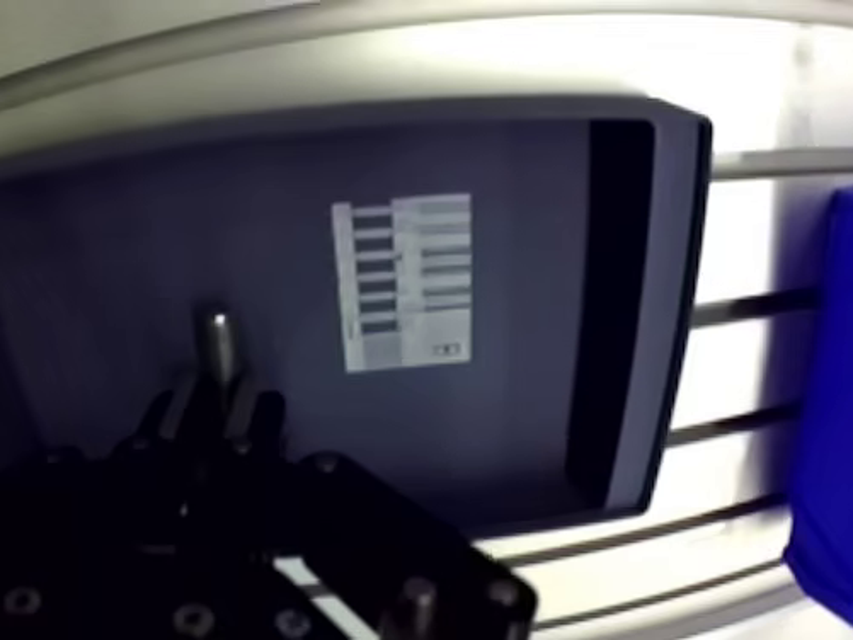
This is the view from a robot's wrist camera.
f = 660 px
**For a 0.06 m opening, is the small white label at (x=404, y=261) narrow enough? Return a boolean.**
true

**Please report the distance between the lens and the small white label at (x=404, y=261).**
About 0.172 m.

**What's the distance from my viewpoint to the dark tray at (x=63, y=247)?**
Somewhere near 0.168 m.

